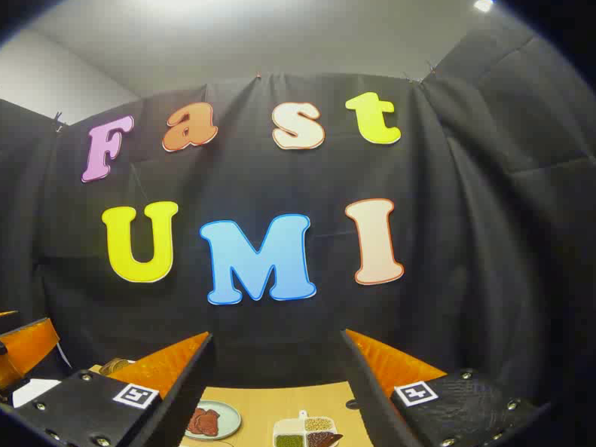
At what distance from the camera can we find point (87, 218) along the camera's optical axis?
2.154ft

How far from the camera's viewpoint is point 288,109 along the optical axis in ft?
2.72

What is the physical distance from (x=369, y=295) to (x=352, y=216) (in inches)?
11.91

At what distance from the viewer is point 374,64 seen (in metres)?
1.53

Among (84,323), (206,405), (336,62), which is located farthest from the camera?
(336,62)

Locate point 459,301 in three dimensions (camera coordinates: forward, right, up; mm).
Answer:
(651, 565, -289)

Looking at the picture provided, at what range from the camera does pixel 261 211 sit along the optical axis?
760 millimetres

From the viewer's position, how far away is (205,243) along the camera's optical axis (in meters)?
0.73

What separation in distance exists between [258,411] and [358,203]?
0.80 metres

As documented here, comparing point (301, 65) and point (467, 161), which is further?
point (301, 65)

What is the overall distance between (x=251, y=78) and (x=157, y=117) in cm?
43.8

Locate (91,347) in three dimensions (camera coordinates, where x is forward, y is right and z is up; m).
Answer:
(0.584, -0.843, -0.583)

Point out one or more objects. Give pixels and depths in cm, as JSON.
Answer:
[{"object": "worktop", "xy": [258, 405], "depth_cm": 50.6}]

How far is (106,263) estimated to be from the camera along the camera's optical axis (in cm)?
67.1

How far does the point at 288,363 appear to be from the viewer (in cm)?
69.4

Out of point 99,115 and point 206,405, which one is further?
point 99,115

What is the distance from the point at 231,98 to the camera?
81.8 cm

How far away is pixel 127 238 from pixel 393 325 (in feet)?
3.30
